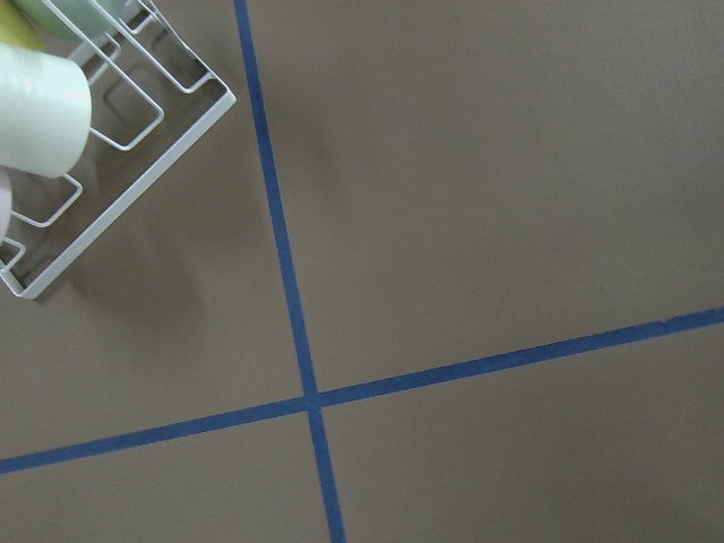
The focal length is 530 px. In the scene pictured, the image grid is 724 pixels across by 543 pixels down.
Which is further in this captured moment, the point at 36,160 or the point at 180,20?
the point at 180,20

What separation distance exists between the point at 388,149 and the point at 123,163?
208 mm

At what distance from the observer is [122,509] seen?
36.9 cm

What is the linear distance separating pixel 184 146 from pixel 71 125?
10.3cm

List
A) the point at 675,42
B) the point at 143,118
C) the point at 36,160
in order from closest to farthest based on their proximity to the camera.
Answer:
the point at 36,160
the point at 675,42
the point at 143,118

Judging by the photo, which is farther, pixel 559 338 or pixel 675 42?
pixel 675 42

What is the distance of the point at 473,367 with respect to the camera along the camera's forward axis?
348 millimetres

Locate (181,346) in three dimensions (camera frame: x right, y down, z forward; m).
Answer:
(-0.132, 0.053, 0.383)

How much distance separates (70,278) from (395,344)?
256mm

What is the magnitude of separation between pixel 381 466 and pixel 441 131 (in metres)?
0.237

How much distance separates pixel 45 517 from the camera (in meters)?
0.377

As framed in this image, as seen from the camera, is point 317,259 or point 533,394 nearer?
point 533,394

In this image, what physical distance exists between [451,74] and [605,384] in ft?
0.792

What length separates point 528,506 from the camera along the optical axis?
0.328 meters

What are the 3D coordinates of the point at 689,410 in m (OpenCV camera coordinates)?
(0.202, 0.084, 0.324)

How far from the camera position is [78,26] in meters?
0.323

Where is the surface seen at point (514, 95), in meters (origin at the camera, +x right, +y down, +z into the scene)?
(0.109, -0.129, 0.378)

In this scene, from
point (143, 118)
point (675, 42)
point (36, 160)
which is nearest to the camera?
point (36, 160)

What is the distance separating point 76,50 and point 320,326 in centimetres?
30.6

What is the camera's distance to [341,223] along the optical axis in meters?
0.381

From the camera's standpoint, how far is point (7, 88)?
284mm

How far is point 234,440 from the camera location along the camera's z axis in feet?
1.196

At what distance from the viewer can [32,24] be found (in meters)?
0.333
